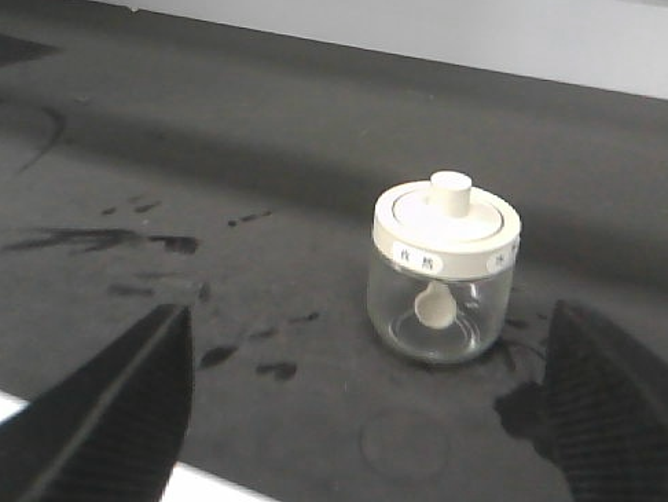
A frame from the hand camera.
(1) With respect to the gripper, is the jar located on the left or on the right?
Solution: right
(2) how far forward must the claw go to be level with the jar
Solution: ~219 mm
